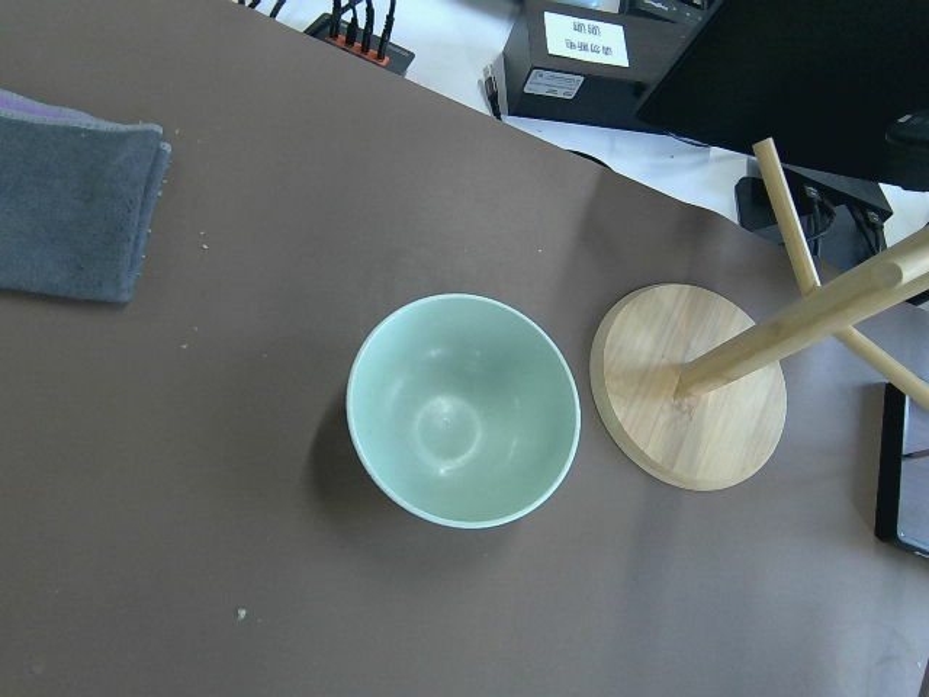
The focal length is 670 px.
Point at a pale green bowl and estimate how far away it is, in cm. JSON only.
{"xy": [462, 407], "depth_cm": 42.0}
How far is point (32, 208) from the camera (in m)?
0.397
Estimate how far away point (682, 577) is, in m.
0.431
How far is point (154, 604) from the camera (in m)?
0.353
